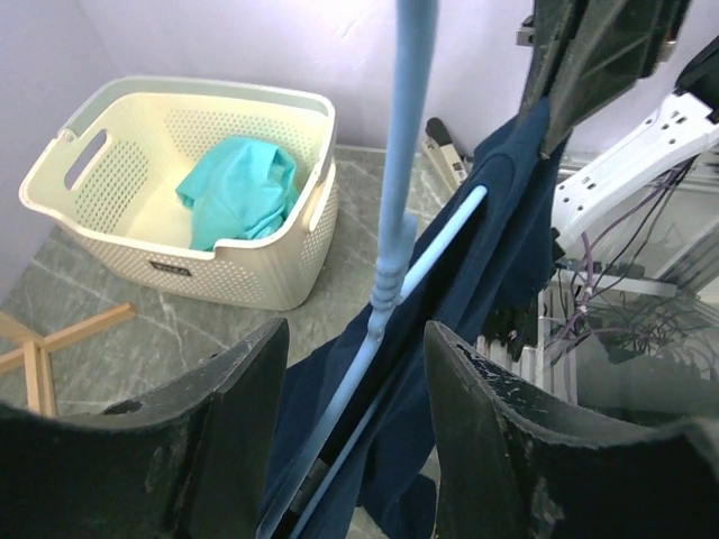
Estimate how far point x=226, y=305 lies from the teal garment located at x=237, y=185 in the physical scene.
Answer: Approximately 18.0cm.
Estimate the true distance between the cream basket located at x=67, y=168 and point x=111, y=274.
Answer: Approximately 17.7cm.
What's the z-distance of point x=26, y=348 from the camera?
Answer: Approximately 60.2cm.
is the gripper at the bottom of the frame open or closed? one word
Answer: Open
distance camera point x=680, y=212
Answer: Approximately 89.5cm.
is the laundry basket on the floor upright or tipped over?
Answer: The basket is standing upright.
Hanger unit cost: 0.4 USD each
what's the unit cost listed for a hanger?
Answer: 0.4 USD each
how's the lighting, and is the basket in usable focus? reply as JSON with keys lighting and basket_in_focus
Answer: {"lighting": "bright enough to see clearly", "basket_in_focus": true}
